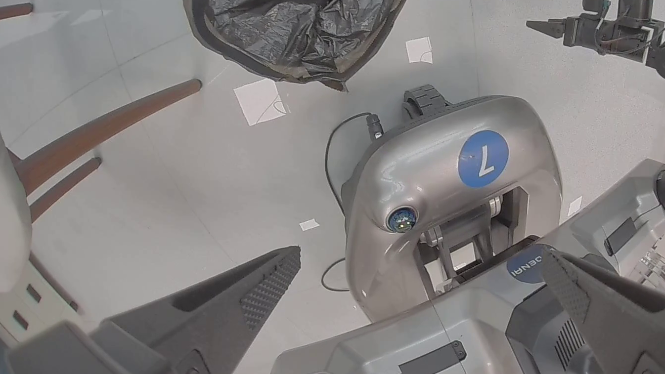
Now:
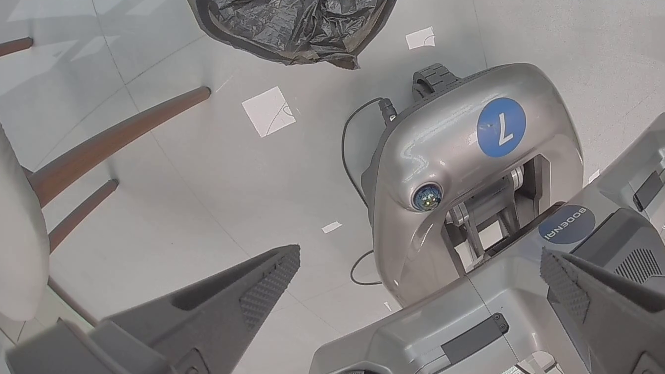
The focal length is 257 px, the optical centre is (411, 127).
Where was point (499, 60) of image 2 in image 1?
[492, 86]
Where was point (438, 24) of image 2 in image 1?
[436, 43]
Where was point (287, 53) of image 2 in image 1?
[278, 67]
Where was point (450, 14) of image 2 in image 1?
[449, 36]
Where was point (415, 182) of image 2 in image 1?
[392, 203]
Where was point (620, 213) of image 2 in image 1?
[590, 257]
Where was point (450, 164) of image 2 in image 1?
[427, 190]
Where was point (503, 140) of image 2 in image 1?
[483, 171]
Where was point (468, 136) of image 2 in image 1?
[449, 164]
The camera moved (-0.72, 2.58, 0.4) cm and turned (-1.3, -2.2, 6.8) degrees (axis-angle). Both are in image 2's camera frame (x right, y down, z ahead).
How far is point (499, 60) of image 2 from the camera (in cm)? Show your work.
Same point in image 1: (492, 86)
Lens distortion: small
Without the rotation = (492, 86) rotated by (1.3, 2.2, -6.8) degrees = (497, 69)
Parallax in y = 69 − 60 = 9 px, too small to triangulate
Depth ≈ 63.6 cm
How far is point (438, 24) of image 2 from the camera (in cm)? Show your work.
Same point in image 1: (436, 43)
Lens distortion: small
Without the rotation = (436, 43) rotated by (1.3, 2.2, -6.8) degrees = (436, 33)
Parallax in y = 33 − 24 = 9 px, too small to triangulate
Depth ≈ 54.6 cm
